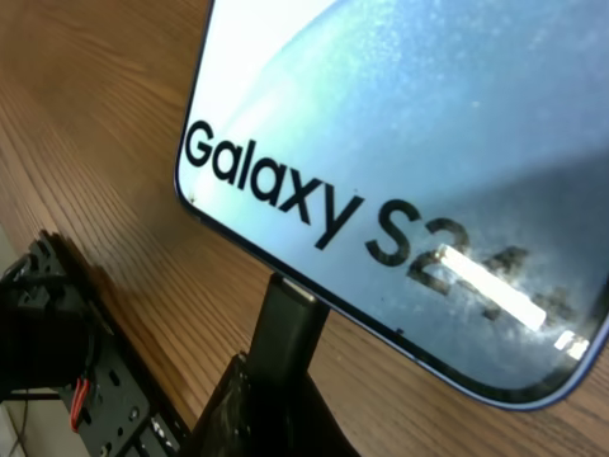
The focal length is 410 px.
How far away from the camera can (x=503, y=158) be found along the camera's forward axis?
0.05 meters

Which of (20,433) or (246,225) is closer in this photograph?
(246,225)

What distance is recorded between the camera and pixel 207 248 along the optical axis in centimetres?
35.2

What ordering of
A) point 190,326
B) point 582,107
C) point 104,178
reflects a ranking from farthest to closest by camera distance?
point 104,178
point 190,326
point 582,107

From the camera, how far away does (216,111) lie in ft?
0.25

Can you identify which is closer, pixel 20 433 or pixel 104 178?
pixel 104 178

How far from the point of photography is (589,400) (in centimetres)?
22.4

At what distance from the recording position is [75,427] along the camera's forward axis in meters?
0.33

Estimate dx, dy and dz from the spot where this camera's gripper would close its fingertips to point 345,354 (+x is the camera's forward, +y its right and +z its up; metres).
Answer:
(0.186, 0.034, -0.051)

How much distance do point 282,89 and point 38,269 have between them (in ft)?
1.44

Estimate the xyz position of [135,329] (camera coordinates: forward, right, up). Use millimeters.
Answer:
(363, -153, -91)

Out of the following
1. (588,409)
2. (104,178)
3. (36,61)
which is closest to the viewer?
(588,409)

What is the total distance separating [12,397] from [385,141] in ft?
1.09

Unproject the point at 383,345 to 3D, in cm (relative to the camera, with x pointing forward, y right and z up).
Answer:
(27.5, 5.2, -7.7)

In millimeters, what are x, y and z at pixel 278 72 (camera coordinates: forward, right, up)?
(67, -4, 26)

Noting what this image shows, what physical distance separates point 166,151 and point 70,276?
0.15 meters

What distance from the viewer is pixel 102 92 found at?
0.48 metres

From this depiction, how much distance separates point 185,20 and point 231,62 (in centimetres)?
44.2

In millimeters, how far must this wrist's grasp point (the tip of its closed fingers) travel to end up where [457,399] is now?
193

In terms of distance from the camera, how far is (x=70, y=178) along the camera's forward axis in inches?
18.23

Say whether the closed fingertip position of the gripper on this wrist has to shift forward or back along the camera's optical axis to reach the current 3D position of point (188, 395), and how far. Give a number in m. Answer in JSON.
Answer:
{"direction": "forward", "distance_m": 0.227}

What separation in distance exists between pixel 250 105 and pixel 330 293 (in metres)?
0.04

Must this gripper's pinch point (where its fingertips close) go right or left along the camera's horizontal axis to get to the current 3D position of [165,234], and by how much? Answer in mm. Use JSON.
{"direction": "left", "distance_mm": 124}

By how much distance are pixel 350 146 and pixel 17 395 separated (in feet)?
1.13

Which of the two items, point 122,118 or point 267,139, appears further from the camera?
point 122,118

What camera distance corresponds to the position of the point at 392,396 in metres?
0.26

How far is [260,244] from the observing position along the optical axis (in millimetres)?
75
